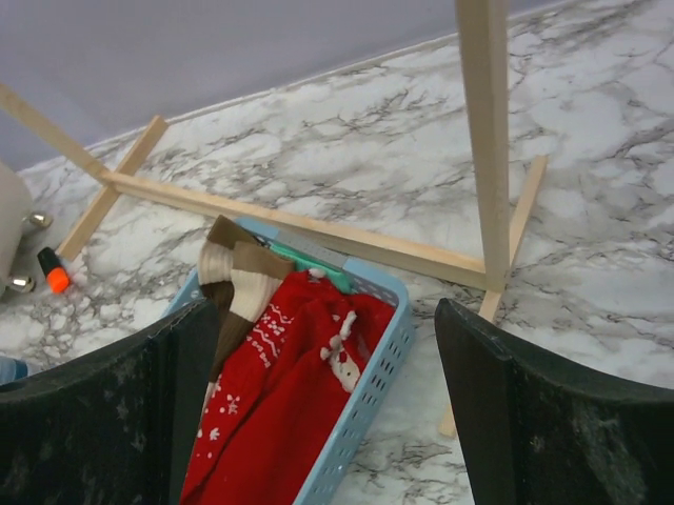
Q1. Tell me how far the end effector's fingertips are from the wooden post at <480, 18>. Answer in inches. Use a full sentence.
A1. The gap between the jaw tips and the wooden post at <480, 18> is about 4.6 in.

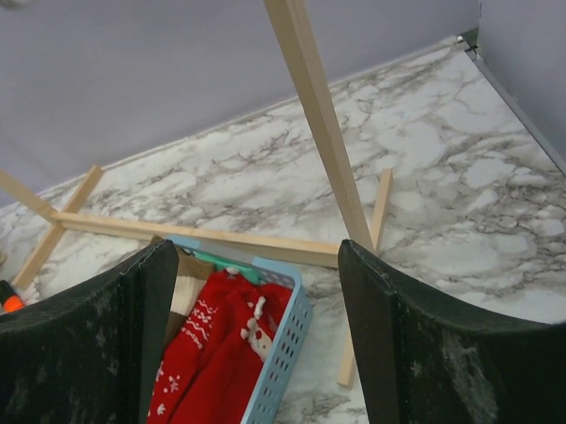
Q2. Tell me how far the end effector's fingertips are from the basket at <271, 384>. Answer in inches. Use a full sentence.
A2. The gap between the jaw tips and the basket at <271, 384> is about 10.1 in.

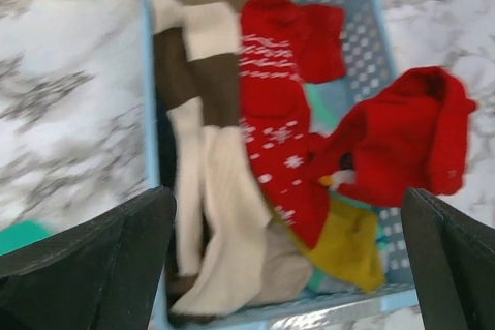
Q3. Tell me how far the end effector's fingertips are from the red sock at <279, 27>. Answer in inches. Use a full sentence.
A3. The gap between the jaw tips and the red sock at <279, 27> is about 9.8 in.

